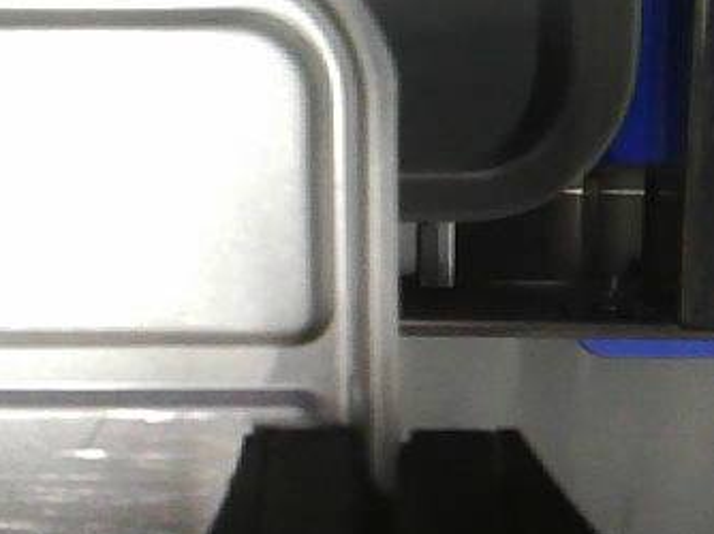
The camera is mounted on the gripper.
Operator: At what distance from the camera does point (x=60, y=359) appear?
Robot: roughly 13.1 cm
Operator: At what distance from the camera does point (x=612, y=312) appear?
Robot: roughly 25.1 cm
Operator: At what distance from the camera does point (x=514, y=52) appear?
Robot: roughly 24.5 cm
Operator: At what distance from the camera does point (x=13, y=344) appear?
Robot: roughly 13.0 cm
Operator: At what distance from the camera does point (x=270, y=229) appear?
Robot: roughly 12.5 cm
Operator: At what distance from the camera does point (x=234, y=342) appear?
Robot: roughly 12.8 cm
